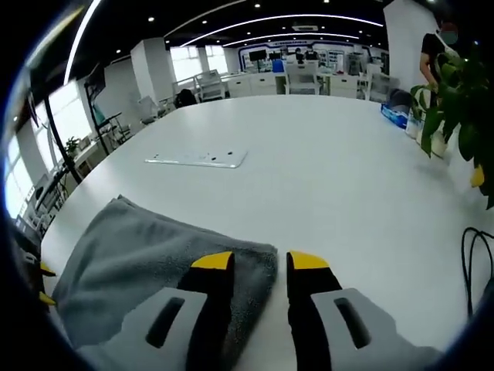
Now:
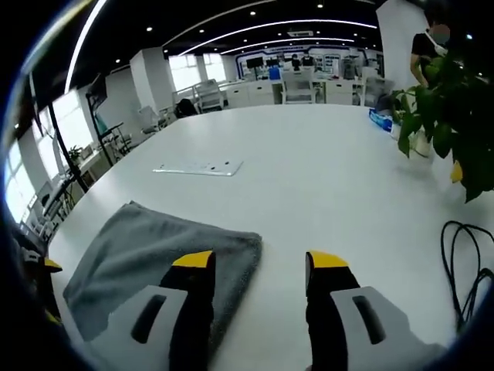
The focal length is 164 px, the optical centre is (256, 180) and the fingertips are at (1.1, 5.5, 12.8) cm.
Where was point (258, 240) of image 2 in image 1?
[273, 255]
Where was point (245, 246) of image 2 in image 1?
[257, 262]
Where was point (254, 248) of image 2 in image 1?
[268, 265]
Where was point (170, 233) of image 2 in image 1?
[159, 239]
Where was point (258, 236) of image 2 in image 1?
[274, 248]
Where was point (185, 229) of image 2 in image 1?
[178, 234]
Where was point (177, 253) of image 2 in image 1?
[165, 266]
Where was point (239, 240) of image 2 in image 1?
[248, 253]
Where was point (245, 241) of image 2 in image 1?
[257, 256]
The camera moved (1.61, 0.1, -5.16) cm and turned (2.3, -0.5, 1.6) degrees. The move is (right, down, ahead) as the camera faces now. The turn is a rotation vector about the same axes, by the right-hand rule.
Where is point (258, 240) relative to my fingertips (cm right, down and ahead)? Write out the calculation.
In image 1: (273, 255)
Lens distortion: small
Corrected for the turn = (273, 255) rotated by (-2.3, 0.5, -1.6) degrees = (277, 263)
Parallax in y = 263 - 240 = 23 px
Pixels from centre = 263 - 180 = 83 px
Depth = (focal length * move down - pixels from centre * move ahead) / parallax = (164 * 0.1 - 83 * (-5.16)) / 23 = (16.4 - (-428.28)) / 23 = 444.68 / 23 = 19.3 cm
Right of the camera ≈ 0.3 cm
Down from the camera ≈ 7.4 cm
From the fingertips = (right, down, depth) - fingertips = (0.3, 7.4, 19.3) - (1.1, 5.5, 12.8) = (-0.8, 1.9, 6.5) cm
Between the fingers? no
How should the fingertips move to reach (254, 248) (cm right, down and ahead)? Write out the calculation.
In image 1: (268, 265)
Lens distortion: too large to triangulate
Estimated depth ≈ 18.6 cm
Right of the camera ≈ -0.2 cm
Down from the camera ≈ 8.2 cm
From the fingertips = (right, down, depth) - fingertips = (-0.2, 8.2, 18.6) - (1.1, 5.5, 12.8) = (-1.3, 2.7, 5.8) cm
Between the fingers? no
